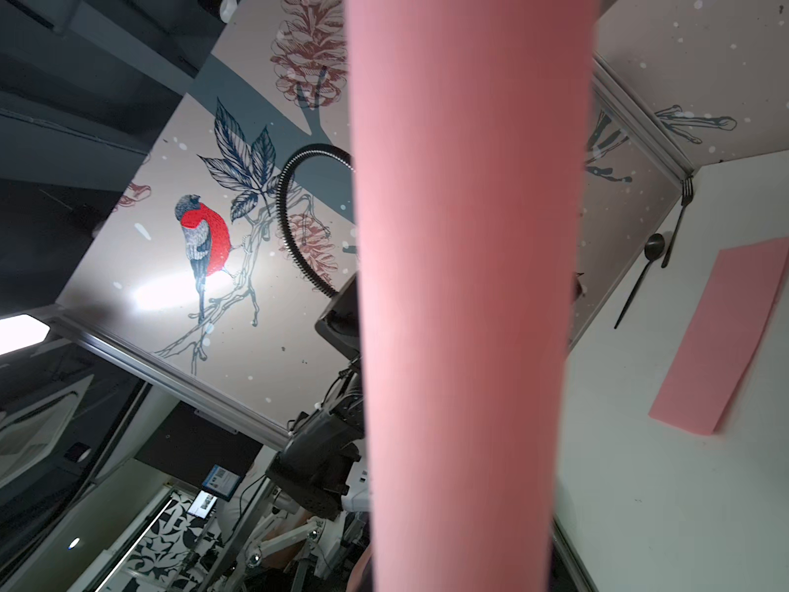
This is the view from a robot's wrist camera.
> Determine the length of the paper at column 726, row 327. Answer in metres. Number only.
0.30
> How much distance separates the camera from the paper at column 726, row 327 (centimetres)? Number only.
49
